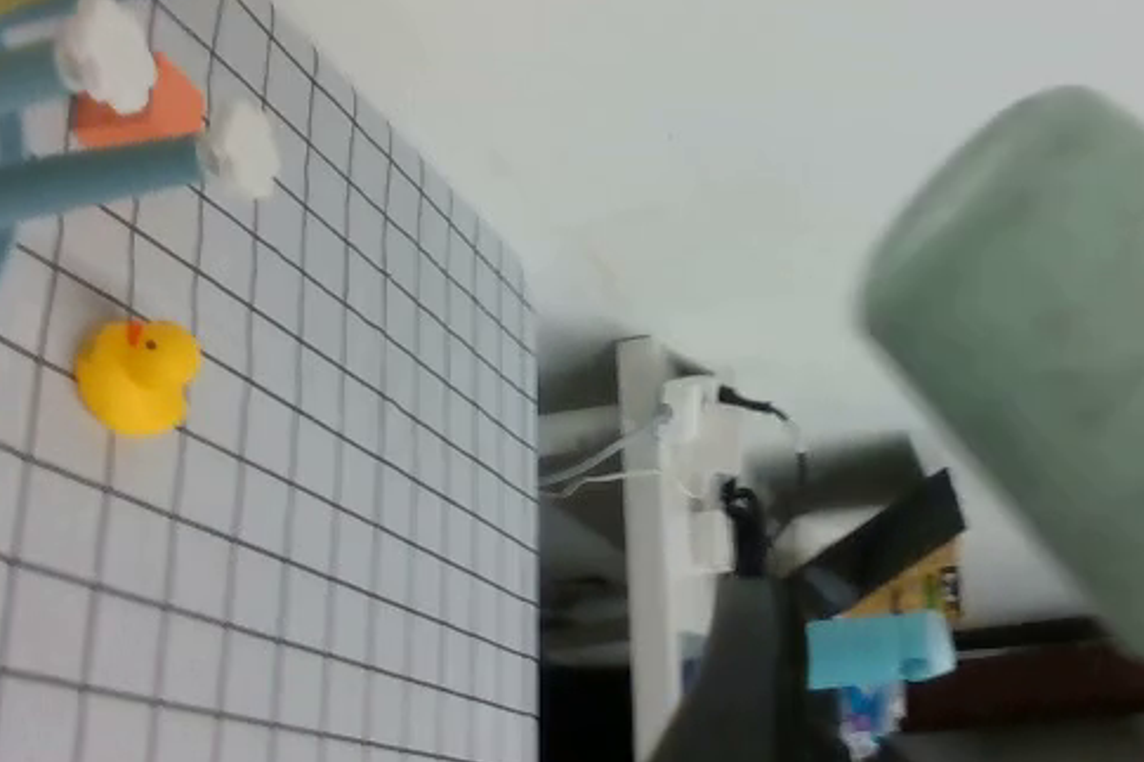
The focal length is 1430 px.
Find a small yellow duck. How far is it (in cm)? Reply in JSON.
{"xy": [137, 364], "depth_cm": 54.1}
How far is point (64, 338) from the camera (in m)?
0.543
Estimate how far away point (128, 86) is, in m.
0.375
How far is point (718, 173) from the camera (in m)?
0.963
